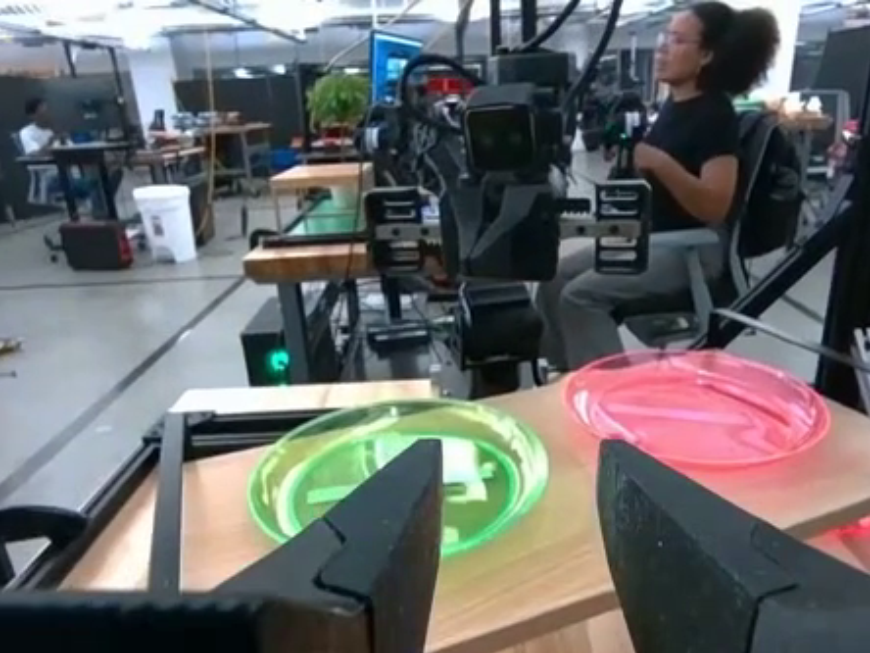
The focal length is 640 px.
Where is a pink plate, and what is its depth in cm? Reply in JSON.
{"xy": [716, 412], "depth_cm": 40.2}
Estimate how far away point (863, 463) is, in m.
0.345
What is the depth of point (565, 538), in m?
0.304
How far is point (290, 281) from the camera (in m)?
1.705
